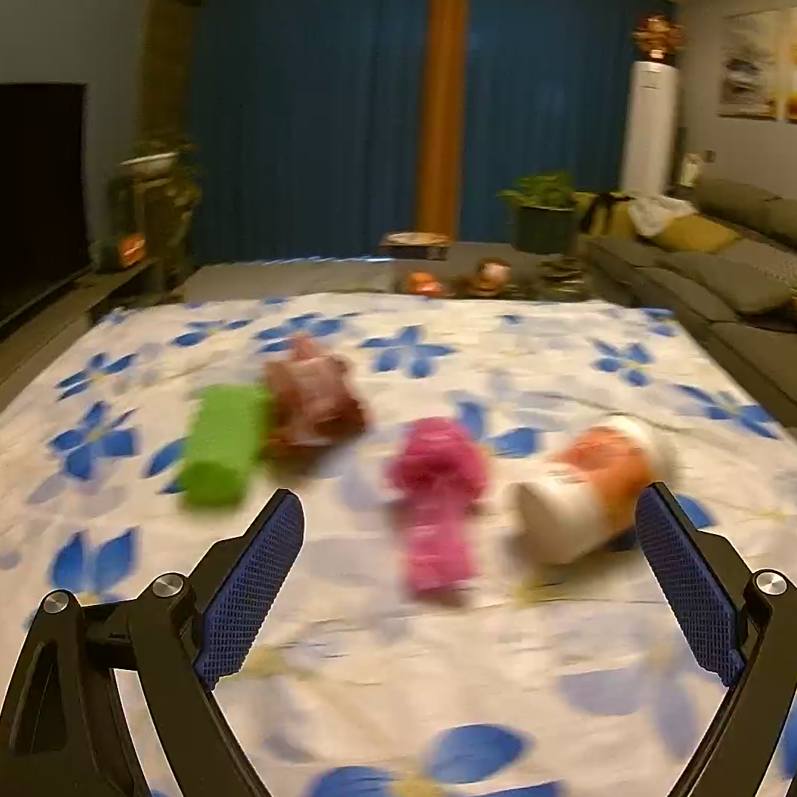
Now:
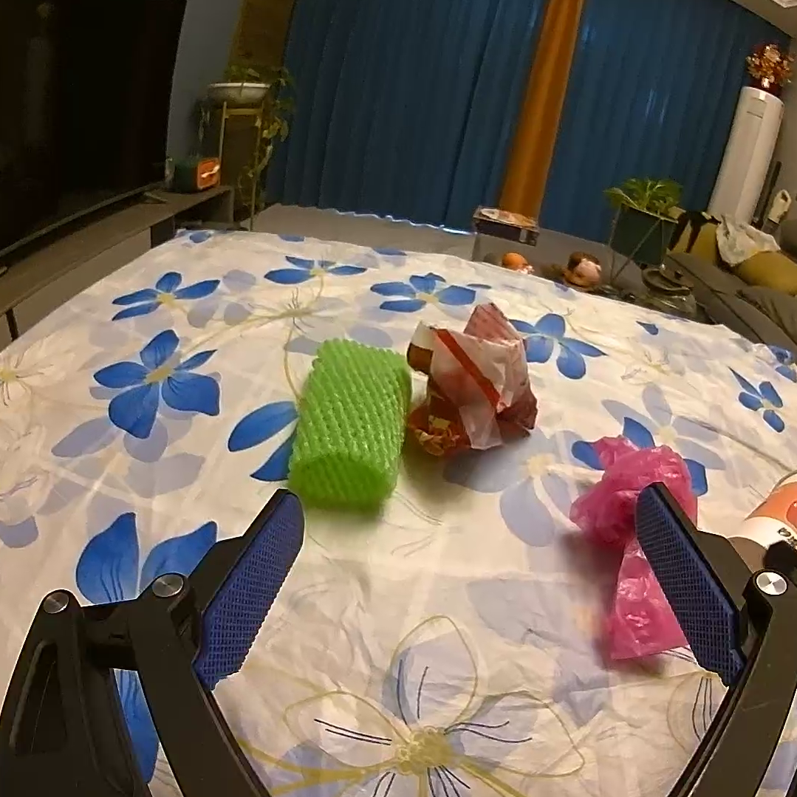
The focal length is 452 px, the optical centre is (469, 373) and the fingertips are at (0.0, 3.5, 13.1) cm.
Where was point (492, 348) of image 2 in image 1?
[297, 367]
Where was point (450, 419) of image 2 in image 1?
[285, 426]
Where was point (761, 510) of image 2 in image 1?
[553, 458]
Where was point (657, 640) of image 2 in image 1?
[443, 575]
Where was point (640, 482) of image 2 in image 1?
[417, 450]
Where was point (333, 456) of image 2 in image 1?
[204, 468]
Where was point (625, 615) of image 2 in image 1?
[413, 556]
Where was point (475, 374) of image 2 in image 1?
[293, 389]
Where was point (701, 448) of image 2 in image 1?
[539, 416]
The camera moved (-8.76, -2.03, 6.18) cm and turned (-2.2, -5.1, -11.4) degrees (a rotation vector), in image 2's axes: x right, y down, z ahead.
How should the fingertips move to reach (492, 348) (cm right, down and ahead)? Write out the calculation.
Same point in image 1: (297, 367)
Lens distortion: small
With the camera's turn undone = (297, 367) rotated by (2.2, 5.1, 11.4) degrees = (347, 321)
Disparity in x = 347 - 492 = -145 px
Pixels from centre = 347 - 469 = -122 px
Depth = (focal length * move right - pixels from centre * move ahead) / disparity = (452 * (-8.76) - (-122) * 6.18) / (-145) = (-3959.52 - (-753.96)) / (-145) = -3205.56 / (-145) = 22.1 cm
Right of the camera = (x - centre x) * depth / focal length = (492 - 469) * 22.1 / 452 = 1.1 cm
Down from the camera = (y - centre y) * depth / focal length = (348 - 373) * 22.1 / 452 = -1.2 cm
Offset = (right, down, depth) - fingertips = (1.1, -1.2, 22.1) - (0.0, 3.5, 13.1) = (1.1, -4.7, 9.0) cm
Between the fingers? no
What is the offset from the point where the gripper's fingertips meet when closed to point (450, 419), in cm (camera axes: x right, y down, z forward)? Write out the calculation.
Same point in image 1: (285, 426)
Lens distortion: too large to triangulate
Depth by eye ≈ 21.9 cm
Right of the camera = (x - centre x) * depth / focal length = (450 - 469) * 21.9 / 452 = -0.9 cm
Down from the camera = (y - centre y) * depth / focal length = (419 - 373) * 21.9 / 452 = 2.2 cm
Offset = (right, down, depth) - fingertips = (-0.9, 2.2, 21.9) - (0.0, 3.5, 13.1) = (-0.9, -1.3, 8.8) cm
Between the fingers? no
